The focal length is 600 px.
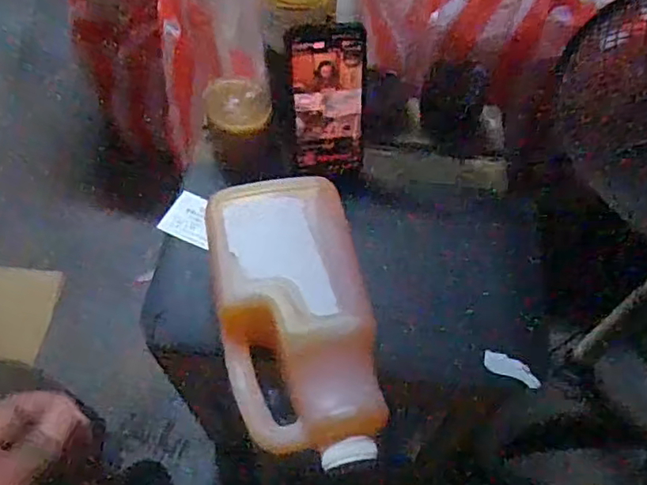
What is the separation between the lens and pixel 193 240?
2.093 ft

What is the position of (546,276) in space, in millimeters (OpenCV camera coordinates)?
(221, 34, 593)

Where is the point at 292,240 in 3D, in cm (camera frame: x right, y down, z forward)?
(-2.7, -0.2, 51.2)

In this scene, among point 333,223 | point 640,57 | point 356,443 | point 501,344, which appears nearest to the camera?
point 356,443

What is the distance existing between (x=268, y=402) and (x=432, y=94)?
0.42 metres

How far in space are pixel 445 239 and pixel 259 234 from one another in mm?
230

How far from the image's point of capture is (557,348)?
1.846ft

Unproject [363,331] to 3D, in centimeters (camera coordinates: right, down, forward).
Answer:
(3.3, 7.3, 48.9)

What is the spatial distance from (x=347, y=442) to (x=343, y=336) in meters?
0.08

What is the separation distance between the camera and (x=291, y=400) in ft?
1.55

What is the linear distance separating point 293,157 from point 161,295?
0.657 feet

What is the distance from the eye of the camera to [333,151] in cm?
64.4

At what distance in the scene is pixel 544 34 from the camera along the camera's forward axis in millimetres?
718

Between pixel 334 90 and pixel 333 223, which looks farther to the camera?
pixel 334 90

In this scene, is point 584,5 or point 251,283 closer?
point 251,283

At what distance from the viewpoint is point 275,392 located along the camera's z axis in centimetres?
47.5

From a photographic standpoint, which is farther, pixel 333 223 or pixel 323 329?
pixel 333 223

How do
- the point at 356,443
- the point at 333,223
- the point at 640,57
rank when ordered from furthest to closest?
the point at 640,57 > the point at 333,223 > the point at 356,443

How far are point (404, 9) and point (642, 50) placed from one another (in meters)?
0.29

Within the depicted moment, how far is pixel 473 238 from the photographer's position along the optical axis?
636 mm

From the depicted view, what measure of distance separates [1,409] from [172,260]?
0.943 feet

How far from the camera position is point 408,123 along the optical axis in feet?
2.33

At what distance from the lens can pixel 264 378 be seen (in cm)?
48.1
